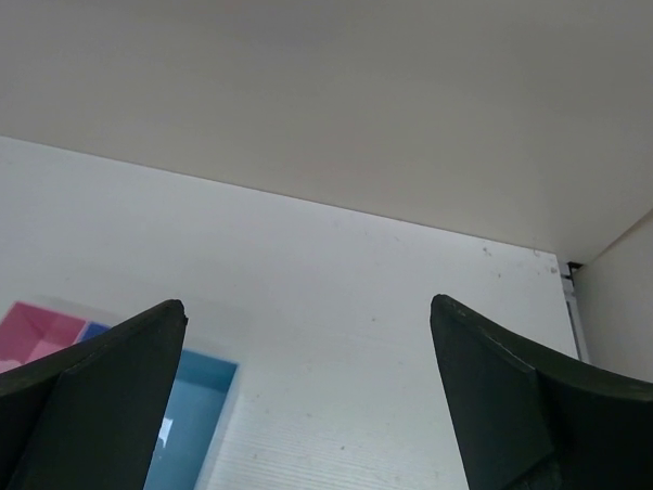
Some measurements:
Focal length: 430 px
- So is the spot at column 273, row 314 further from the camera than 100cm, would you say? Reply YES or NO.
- NO
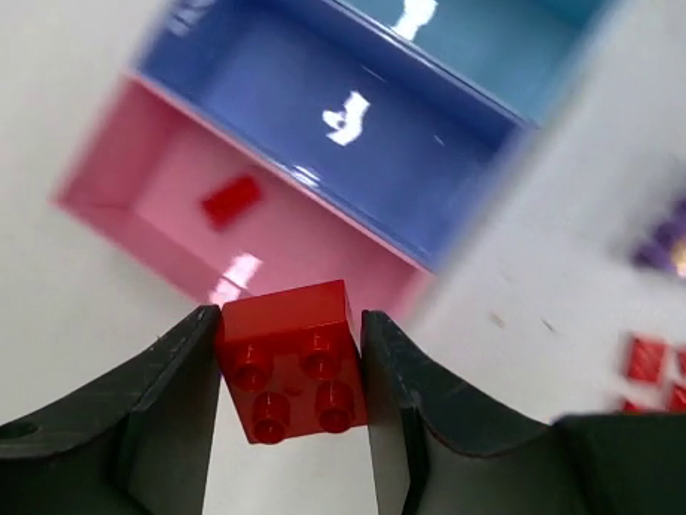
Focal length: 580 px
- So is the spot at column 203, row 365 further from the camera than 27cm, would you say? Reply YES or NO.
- NO
